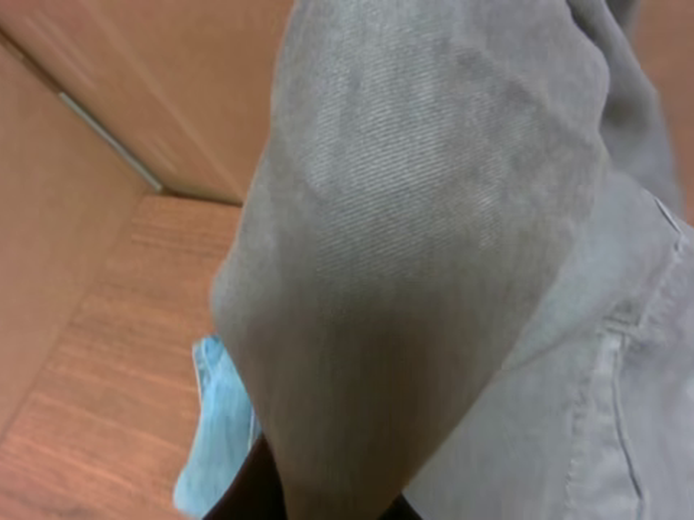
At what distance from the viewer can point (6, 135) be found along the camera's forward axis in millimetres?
317

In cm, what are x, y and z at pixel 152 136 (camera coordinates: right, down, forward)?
(-15.7, -10.0, 36.8)

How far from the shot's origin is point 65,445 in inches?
13.23

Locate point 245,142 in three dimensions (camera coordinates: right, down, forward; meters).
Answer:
(-0.072, -0.083, 0.327)

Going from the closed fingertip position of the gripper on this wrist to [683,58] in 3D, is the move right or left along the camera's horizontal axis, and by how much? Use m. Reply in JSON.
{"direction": "right", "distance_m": 0.135}

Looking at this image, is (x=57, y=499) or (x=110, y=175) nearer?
(x=57, y=499)

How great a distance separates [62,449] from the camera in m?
0.335

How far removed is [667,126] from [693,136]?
0.013m

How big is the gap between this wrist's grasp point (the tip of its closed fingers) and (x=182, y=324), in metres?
0.304

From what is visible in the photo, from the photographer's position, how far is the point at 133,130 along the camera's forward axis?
36.8cm

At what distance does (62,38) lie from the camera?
0.279 m

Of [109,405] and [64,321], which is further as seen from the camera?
[64,321]

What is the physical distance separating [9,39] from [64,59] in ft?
0.148

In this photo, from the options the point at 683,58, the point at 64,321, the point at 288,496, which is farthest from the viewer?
the point at 64,321

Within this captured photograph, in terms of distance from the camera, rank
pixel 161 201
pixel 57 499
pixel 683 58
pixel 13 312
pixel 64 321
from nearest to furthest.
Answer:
pixel 683 58 → pixel 57 499 → pixel 13 312 → pixel 64 321 → pixel 161 201

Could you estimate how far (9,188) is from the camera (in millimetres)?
325

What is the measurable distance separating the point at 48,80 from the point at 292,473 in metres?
0.383

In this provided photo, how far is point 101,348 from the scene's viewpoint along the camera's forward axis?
374 mm

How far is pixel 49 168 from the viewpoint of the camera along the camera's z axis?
0.353 meters

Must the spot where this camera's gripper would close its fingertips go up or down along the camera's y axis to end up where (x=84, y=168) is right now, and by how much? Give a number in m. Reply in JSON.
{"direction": "up", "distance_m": 0.112}

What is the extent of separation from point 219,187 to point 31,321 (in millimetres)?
186

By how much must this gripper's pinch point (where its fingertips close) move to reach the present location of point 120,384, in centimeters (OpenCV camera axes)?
(-16.9, 6.4, 25.9)

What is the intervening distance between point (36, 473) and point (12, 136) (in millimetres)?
246

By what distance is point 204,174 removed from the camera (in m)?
0.397

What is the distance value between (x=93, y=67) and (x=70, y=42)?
21 mm

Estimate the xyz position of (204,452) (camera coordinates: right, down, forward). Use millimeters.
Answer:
(-81, 110, 262)

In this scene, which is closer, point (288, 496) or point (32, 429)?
point (288, 496)
